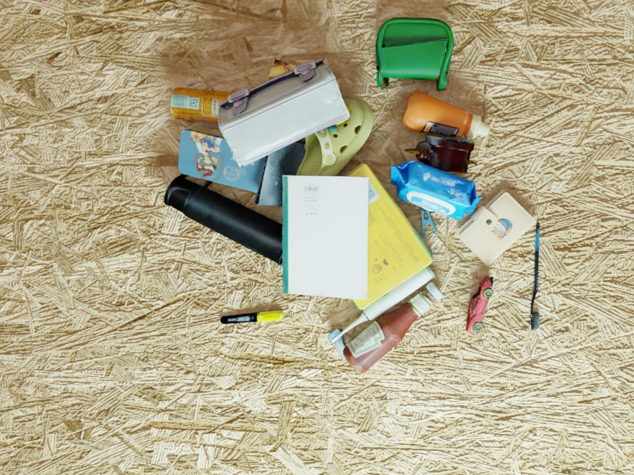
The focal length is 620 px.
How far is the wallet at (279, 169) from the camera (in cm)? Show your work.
Edge pixels: (296, 142), (265, 205)
True size across the line of sight ≈ 12.4 cm
Apparent size = √((296 - 265)² + (205 - 142)²) = 70 px
Distance = focal length · true size / apparent size = 620 · 12.4 / 70 = 109.8 cm
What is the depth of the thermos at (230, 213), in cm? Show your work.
Edge pixels: (167, 187), (282, 245)
True size across the line of sight ≈ 23.3 cm
Apparent size = √((282 - 167)² + (245 - 187)²) = 129 px
Distance = focal length · true size / apparent size = 620 · 23.3 / 129 = 112.0 cm
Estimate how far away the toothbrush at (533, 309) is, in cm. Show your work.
Edge pixels: (536, 223), (535, 330)
True size across the line of sight ≈ 18.6 cm
Apparent size = √((536 - 535)² + (330 - 223)²) = 107 px
Distance = focal length · true size / apparent size = 620 · 18.6 / 107 = 107.8 cm
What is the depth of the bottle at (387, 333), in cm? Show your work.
Edge pixels: (349, 364), (436, 287)
True size across the line of sight ≈ 20.6 cm
Apparent size = √((436 - 349)² + (364 - 287)²) = 116 px
Distance = focal length · true size / apparent size = 620 · 20.6 / 116 = 110.1 cm
